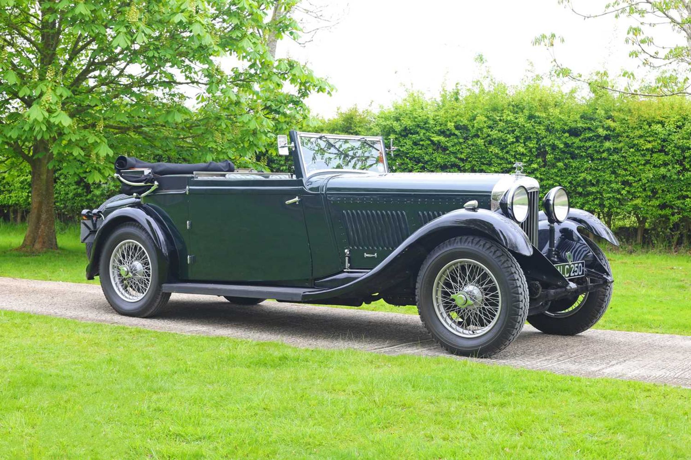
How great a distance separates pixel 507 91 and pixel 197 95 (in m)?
6.11

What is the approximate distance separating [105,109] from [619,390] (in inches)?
420

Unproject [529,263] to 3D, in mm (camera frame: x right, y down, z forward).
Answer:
(1404, 252, 5734)

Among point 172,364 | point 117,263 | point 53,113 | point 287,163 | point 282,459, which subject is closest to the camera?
point 282,459

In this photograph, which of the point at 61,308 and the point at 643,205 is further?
the point at 643,205

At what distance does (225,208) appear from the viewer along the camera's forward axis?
7004 millimetres

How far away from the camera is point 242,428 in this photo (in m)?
3.66

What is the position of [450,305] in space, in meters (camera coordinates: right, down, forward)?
(0.80, 0.58, 5.75)

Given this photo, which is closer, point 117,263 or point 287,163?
point 117,263

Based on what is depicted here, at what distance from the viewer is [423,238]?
5.73 meters

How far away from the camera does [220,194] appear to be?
7020 mm

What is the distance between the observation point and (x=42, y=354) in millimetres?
5348

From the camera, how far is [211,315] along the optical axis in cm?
775

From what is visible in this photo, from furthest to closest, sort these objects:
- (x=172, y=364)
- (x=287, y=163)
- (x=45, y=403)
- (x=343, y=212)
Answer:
(x=287, y=163), (x=343, y=212), (x=172, y=364), (x=45, y=403)

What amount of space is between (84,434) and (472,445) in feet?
6.02

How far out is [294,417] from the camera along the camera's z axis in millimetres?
3863

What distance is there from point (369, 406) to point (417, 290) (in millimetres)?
1871

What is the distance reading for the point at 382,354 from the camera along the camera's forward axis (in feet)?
18.2

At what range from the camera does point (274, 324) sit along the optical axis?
7.21 m

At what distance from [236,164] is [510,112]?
531cm

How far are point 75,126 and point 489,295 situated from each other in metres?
8.54

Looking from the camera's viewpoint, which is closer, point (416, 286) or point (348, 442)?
point (348, 442)

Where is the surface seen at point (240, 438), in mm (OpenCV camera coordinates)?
(-491, 977, 3525)
